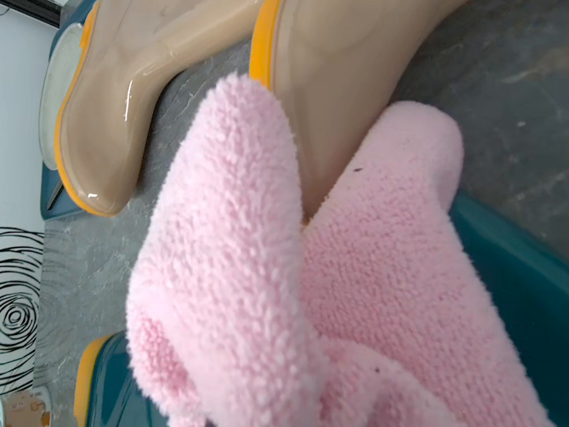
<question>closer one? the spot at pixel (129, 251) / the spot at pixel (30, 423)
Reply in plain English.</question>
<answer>Comparing how far the spot at pixel (129, 251) and the spot at pixel (30, 423) are from the camera, the nearer is the spot at pixel (129, 251).</answer>
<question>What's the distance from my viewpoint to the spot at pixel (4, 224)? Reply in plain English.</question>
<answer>By my estimate, the spot at pixel (4, 224) is 60.1 centimeters from the camera.</answer>
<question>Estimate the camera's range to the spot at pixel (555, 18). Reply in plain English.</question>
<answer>The spot at pixel (555, 18) is at a depth of 17.9 centimeters.</answer>
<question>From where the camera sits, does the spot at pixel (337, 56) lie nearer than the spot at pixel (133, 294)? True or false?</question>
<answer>False.</answer>
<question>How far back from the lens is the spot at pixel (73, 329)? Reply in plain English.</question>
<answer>The camera is separated from the spot at pixel (73, 329) by 48.3 centimeters.</answer>
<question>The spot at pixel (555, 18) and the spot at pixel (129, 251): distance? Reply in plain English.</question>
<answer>Straight-line distance, the spot at pixel (555, 18) to the spot at pixel (129, 251): 39.7 centimeters.</answer>
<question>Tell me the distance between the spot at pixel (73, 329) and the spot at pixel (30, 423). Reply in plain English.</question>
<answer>The spot at pixel (73, 329) and the spot at pixel (30, 423) sit about 14.4 centimeters from each other.</answer>
